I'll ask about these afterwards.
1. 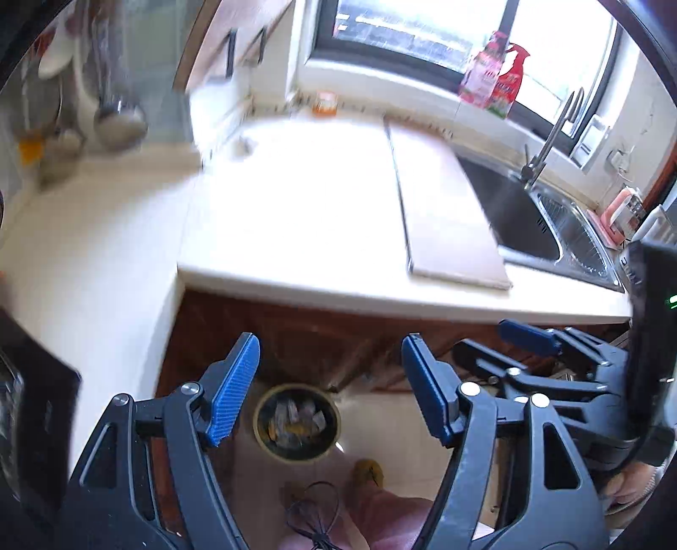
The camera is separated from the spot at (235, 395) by eighty-six millimetres.
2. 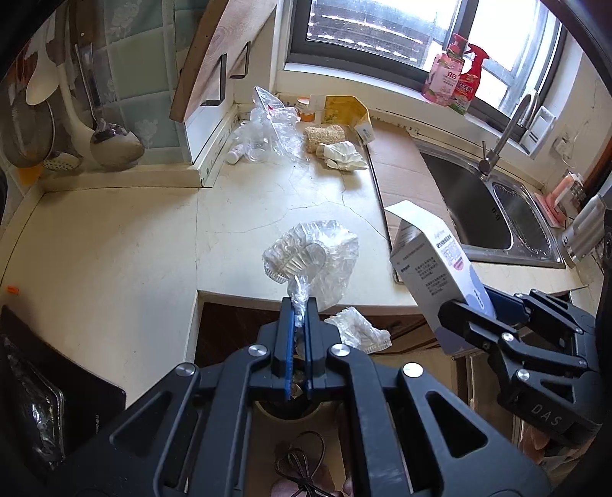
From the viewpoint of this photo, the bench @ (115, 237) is three hundred one millimetres away.
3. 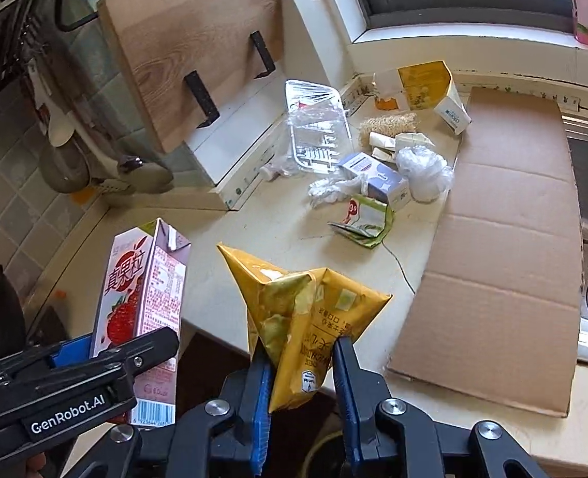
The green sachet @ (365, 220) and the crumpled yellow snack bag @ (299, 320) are three hundred eighteen millimetres apart.
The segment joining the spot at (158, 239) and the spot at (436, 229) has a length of three hundred six millimetres.
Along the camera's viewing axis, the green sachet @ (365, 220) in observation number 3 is four hundred six millimetres out.
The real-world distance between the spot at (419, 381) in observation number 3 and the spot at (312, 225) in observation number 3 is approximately two hundred fifty-nine millimetres.
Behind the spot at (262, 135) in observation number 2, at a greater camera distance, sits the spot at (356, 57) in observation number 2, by one hundred seventy-six millimetres.
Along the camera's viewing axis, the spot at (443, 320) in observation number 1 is three hundred twenty-eight millimetres out.
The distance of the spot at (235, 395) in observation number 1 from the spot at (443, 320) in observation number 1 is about three hundred seven millimetres.
